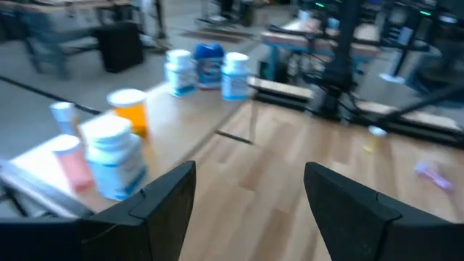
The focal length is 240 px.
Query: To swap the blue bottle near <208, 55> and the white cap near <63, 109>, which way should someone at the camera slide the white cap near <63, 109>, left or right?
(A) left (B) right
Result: (B)
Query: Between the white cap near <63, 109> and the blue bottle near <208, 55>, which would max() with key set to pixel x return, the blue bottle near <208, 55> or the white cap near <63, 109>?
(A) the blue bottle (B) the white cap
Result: (A)
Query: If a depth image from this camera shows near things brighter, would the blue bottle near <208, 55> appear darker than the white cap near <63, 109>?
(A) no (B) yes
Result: (B)
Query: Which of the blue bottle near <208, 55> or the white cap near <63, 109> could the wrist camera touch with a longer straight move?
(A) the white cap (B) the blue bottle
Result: (B)
